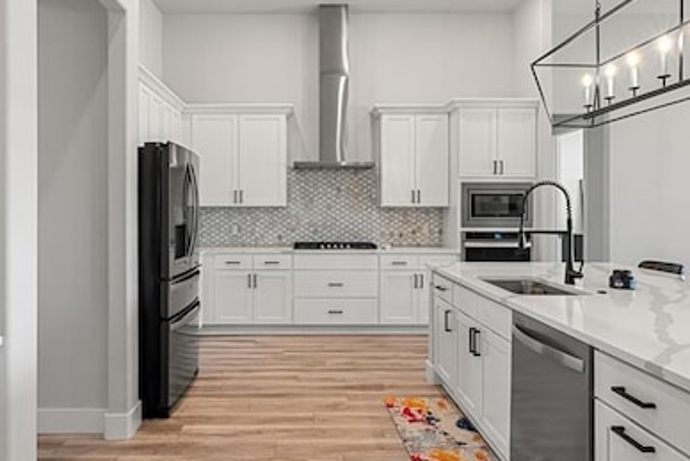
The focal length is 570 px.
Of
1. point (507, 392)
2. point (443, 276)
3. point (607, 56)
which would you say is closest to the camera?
point (507, 392)

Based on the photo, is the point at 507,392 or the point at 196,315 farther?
the point at 196,315

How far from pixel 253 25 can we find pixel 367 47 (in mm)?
1304

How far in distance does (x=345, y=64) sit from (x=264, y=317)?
9.24 ft

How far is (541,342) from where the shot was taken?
86.9 inches

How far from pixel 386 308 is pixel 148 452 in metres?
3.35

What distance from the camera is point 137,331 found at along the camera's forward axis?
327 centimetres

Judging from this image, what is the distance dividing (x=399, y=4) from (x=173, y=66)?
8.49 feet

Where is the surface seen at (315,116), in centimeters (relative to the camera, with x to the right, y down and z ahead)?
(-34, -129, 640)

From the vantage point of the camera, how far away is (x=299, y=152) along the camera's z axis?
21.0 feet

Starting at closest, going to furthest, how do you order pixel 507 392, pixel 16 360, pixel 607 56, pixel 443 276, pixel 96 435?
pixel 16 360, pixel 507 392, pixel 96 435, pixel 443 276, pixel 607 56

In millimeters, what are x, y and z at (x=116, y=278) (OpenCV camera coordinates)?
(-1247, 259, 3050)

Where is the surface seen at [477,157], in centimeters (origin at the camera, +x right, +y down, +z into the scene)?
(133, -75, 589)

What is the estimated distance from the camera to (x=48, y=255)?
10.2ft

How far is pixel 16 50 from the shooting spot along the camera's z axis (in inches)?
70.3

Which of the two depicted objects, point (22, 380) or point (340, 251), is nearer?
point (22, 380)

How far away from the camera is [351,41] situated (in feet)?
21.0

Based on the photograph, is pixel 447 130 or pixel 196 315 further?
pixel 447 130

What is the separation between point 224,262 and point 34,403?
3.85 metres

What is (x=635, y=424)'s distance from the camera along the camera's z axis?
1.63m

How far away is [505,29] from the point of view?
649 cm

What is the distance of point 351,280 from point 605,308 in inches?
147

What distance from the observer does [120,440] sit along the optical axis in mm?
3078
